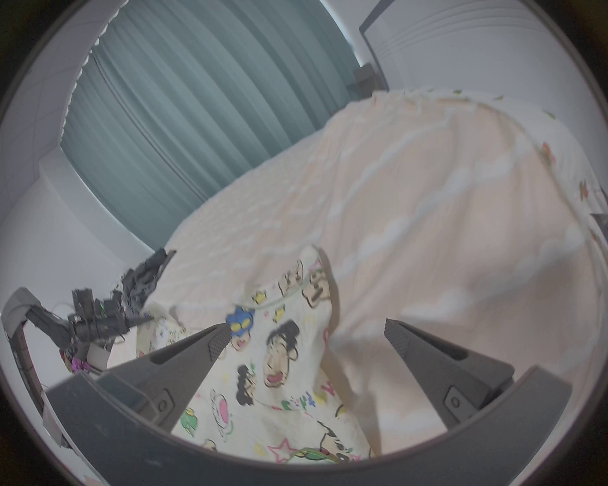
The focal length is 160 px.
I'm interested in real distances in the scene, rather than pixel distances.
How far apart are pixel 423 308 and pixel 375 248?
0.186ft

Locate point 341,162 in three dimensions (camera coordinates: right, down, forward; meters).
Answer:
(0.054, -0.113, 0.215)

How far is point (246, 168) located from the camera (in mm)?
1301

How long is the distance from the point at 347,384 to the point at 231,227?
49.0 cm

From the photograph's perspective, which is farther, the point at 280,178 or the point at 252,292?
the point at 280,178

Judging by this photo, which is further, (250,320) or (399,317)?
(250,320)

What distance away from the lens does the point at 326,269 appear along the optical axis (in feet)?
0.58

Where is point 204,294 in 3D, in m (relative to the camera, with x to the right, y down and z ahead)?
(-0.214, 0.111, 0.313)

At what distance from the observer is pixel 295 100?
0.94 metres

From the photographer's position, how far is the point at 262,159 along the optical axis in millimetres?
1248

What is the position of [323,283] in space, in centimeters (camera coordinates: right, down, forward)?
(1.9, 3.9, 15.4)

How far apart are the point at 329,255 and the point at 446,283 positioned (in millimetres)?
118

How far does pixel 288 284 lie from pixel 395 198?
6.16 inches

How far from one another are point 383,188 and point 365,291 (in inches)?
3.59

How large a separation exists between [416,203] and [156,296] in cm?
83.3

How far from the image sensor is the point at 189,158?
1.18 meters

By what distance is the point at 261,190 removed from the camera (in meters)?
0.58

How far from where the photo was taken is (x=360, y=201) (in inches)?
6.21

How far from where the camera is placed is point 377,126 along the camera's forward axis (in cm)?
18.2

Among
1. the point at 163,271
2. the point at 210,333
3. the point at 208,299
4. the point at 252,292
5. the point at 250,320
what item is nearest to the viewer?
the point at 210,333

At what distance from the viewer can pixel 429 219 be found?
93 millimetres

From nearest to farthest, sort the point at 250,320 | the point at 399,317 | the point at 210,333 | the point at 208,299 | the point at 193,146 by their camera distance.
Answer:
the point at 210,333 < the point at 399,317 < the point at 250,320 < the point at 208,299 < the point at 193,146

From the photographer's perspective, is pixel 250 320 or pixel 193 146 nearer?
pixel 250 320
